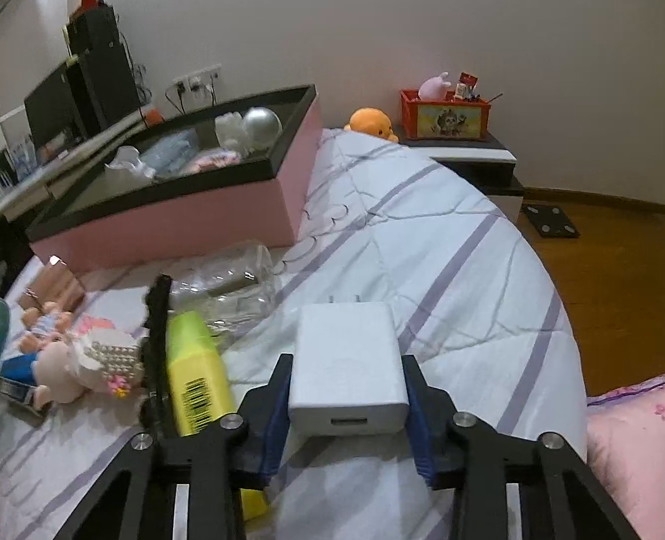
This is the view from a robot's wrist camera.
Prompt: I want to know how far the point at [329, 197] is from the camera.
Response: It's about 22.1cm away.

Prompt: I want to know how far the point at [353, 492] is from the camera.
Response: It's about 8.5cm away.

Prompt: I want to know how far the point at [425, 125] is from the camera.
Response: It's about 101.3cm away.

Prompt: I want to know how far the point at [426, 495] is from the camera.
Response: It's about 8.0cm away.

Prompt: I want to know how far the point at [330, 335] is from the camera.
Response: It's about 11.2cm away.

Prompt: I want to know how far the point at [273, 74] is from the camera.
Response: It's about 107.3cm away.

